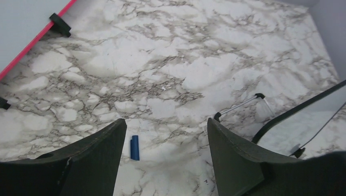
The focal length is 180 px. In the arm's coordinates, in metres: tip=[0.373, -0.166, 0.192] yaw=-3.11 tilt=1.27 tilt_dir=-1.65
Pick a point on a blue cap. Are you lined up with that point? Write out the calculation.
Blue cap: at (134, 147)
Where the gripper would land, going straight down: (134, 146)
Gap right in the image ≈ 0.001 m
Gap up in the image ≈ -0.003 m
Image right, in the arm's axes = (cos(yaw), sin(yaw)) = (cos(-3.11), sin(-3.11)) = (-1.000, -0.032)
Image up, in the arm's axes = (-sin(yaw), cos(yaw)) = (0.032, -1.000)
Move = gap right * image right + gap up * image up = 0.001 * (-1.000, -0.032) + (-0.003) * (0.032, -1.000) = (-0.001, 0.003) m
Goal = tip + move = (0.373, -0.166) + (-0.001, 0.003) = (0.372, -0.163) m
Length of the move = sqrt((-0.001)^2 + 0.003^2) = 0.003 m
Lined up (within 0.02 m)? 0.003 < 0.02, so yes
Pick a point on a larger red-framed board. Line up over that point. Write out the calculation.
Larger red-framed board: at (24, 24)
Where the gripper would land, going straight down: (134, 146)
Gap right in the image ≈ -0.178 m
Gap up in the image ≈ 0.160 m
Image right, in the arm's axes = (cos(yaw), sin(yaw)) = (cos(-3.11), sin(-3.11)) = (-1.000, -0.032)
Image up, in the arm's axes = (-sin(yaw), cos(yaw)) = (0.032, -1.000)
Move = gap right * image right + gap up * image up = -0.178 * (-1.000, -0.032) + 0.160 * (0.032, -1.000) = (0.183, -0.154) m
Goal = tip + move = (0.373, -0.166) + (0.183, -0.154) = (0.556, -0.320) m
Length of the move = sqrt(0.183^2 + (-0.154)^2) = 0.239 m
Lined up before moving (within 0.02 m)? 0.239 >= 0.02, so no
